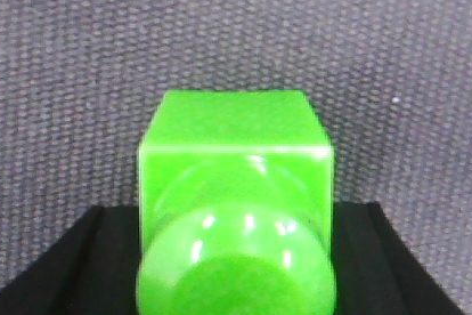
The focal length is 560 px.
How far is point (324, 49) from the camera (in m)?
0.116
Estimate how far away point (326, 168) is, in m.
0.086
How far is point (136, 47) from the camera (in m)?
0.116
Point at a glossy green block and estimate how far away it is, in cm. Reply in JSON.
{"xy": [236, 281], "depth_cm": 7.8}
